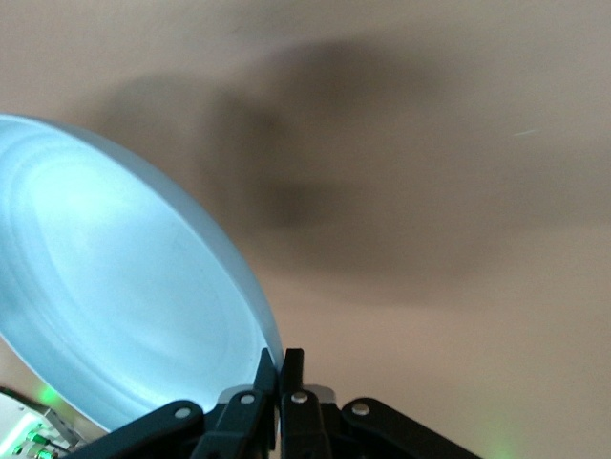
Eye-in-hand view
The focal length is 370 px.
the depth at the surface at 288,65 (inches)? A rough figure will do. 9
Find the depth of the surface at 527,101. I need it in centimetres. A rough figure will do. 20
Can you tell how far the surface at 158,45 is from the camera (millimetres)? 239
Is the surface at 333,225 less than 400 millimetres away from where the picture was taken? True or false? true
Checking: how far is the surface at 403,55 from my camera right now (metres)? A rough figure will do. 0.20
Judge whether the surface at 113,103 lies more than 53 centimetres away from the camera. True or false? false
